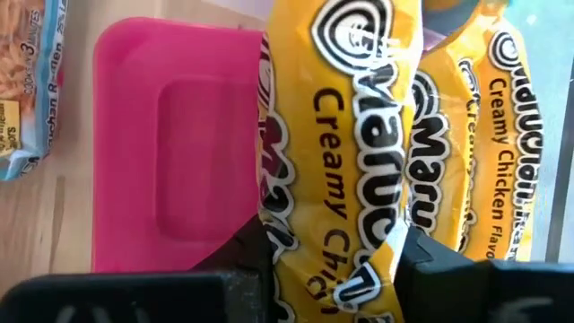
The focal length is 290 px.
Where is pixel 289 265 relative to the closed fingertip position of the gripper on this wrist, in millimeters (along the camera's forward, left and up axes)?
(-44, 11, -5)

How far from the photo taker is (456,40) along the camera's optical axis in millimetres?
106

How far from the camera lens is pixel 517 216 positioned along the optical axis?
11.9 centimetres

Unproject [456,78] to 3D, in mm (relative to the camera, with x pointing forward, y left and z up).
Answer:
(102, -58, 29)

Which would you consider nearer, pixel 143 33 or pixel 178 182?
pixel 143 33

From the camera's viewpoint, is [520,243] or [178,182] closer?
[520,243]

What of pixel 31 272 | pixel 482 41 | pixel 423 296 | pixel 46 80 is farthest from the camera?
pixel 31 272

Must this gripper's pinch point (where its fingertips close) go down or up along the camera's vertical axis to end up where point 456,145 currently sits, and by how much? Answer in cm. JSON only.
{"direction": "up", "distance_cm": 2.4}

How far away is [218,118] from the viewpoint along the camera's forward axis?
0.615 ft

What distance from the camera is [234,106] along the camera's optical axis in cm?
18.8

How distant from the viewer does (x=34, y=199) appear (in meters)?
0.174

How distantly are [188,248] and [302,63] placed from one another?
17.1cm

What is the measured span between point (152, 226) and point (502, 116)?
0.197 m

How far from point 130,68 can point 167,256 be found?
0.118m

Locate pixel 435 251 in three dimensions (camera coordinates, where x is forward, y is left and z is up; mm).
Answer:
(67, -33, -21)

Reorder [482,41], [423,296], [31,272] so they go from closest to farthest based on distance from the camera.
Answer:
[423,296] < [482,41] < [31,272]

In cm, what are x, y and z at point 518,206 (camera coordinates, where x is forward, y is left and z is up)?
(11.9, -9.3, -1.9)

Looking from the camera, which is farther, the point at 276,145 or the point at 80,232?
the point at 80,232

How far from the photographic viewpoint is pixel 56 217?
0.582 ft

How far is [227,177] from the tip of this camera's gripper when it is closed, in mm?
101

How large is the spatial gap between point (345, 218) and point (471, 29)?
0.095 meters

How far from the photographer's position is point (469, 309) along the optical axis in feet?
0.139

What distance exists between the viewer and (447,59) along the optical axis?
0.333 ft

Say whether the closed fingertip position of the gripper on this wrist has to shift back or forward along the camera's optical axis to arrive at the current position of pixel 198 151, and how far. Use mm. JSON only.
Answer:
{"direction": "forward", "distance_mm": 79}

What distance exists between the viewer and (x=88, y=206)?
180 millimetres

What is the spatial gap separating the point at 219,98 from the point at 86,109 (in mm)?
81

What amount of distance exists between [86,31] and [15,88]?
57mm
